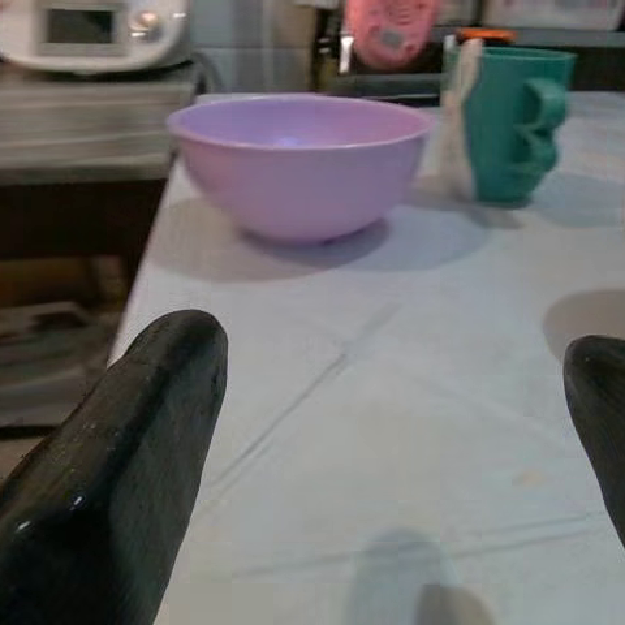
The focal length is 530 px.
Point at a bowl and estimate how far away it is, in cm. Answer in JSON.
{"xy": [302, 168], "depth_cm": 23.5}
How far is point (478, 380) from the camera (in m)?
0.195
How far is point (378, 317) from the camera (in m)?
0.231
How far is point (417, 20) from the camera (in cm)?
67.7
